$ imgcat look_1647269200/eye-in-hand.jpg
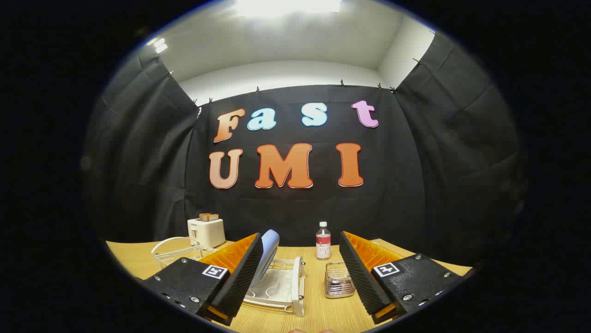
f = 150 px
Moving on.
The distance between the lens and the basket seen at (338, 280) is 263 millimetres.
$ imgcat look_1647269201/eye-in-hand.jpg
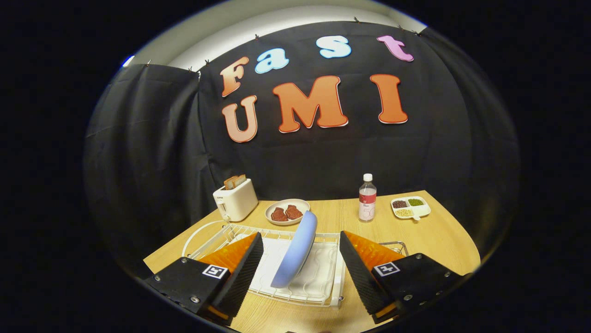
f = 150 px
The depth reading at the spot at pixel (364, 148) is 661 millimetres.
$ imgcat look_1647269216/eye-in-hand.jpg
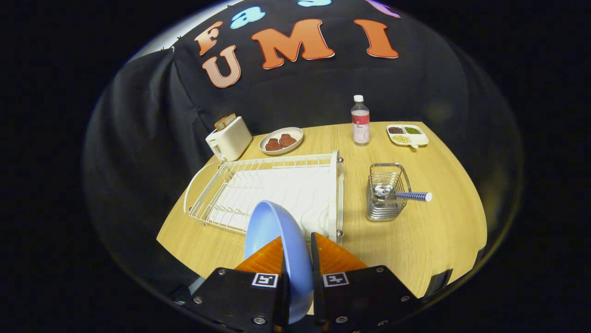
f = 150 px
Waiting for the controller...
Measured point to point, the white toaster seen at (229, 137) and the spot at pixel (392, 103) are 754 millimetres apart.
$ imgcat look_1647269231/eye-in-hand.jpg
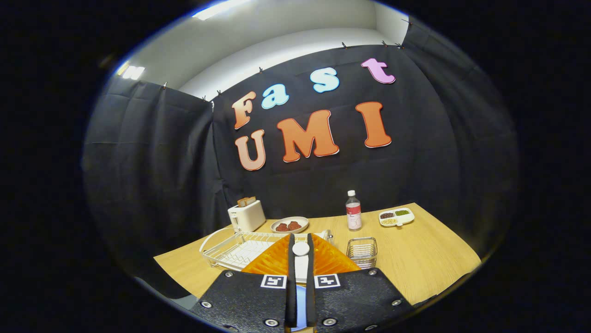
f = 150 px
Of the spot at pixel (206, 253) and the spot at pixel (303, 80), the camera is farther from the spot at pixel (303, 80).
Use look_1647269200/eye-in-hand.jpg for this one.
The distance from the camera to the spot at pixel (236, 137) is 996 millimetres.
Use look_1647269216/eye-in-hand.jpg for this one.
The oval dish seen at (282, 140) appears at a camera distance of 612 millimetres.
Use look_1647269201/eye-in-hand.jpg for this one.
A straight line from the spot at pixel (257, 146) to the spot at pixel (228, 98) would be 446 millimetres long.
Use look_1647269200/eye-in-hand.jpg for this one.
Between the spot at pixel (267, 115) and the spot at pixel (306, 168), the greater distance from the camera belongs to the spot at pixel (267, 115).
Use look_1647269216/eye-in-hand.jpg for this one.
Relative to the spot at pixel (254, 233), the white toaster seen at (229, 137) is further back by 323 millimetres.
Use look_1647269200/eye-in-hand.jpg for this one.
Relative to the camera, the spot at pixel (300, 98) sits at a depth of 1055 millimetres.
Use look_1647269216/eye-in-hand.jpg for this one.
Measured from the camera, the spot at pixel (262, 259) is 90 millimetres away.
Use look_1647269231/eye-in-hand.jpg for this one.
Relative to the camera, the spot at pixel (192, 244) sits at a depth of 551 millimetres.
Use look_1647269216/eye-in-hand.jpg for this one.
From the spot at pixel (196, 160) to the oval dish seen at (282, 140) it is 727 millimetres.
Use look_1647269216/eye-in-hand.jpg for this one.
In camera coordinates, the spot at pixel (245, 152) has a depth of 657 millimetres.
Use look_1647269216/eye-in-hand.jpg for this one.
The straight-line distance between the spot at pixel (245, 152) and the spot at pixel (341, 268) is 666 millimetres.
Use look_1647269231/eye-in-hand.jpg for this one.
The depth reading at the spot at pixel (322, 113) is 840 millimetres.
